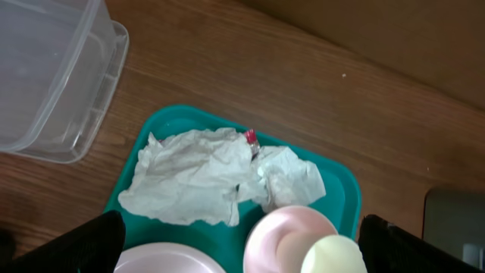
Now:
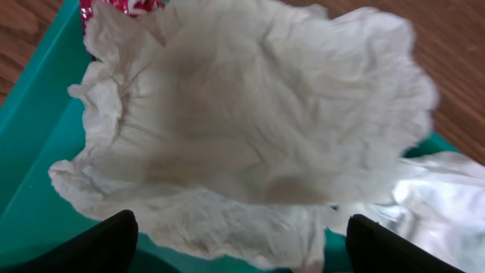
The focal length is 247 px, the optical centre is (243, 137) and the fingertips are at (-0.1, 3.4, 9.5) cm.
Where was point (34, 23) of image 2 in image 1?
[123, 140]
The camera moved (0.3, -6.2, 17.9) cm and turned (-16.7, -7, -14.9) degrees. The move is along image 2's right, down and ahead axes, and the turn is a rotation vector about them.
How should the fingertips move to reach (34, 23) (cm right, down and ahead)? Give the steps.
In image 1: (123, 140)
Lens distortion: small
With the camera's turn undone = (123, 140) rotated by (16.7, 7, 14.9) degrees = (165, 41)
Shift in x = 165 − 34 = 131 px
Pixels from centre = 165 − 243 = -78 px
Depth = (focal length × move right − pixels from centre × move ahead) ÷ shift = (247 × 0.3 − (-78) × 17.9) ÷ 131 = (74.1 − (-1396.2)) ÷ 131 = 1470.3 ÷ 131 = 11.2 cm
Right of the camera = (x − centre x) × depth ÷ focal length = (34 − 243) × 11.2 ÷ 247 = -9.5 cm
Down from the camera = (y − centre y) × depth ÷ focal length = (23 − 137) × 11.2 ÷ 247 = -5.2 cm
From the fingertips = (right, down, depth) − fingertips = (-9.5, -5.2, 11.2) − (-0.1, 3.4, 9.5) = (-9.4, -8.6, 1.7) cm
Would closing now pinch that exact spot? no
